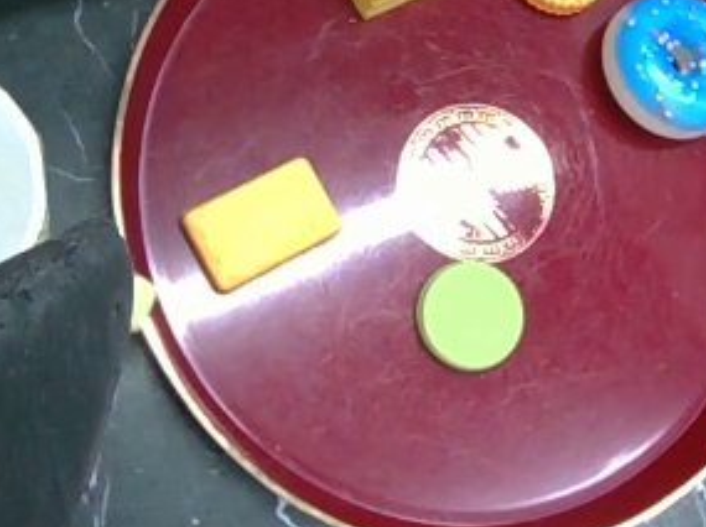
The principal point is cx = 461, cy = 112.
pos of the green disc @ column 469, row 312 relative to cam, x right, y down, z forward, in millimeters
(3, 82, 440)
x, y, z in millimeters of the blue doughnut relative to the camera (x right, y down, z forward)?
(98, -24, 480)
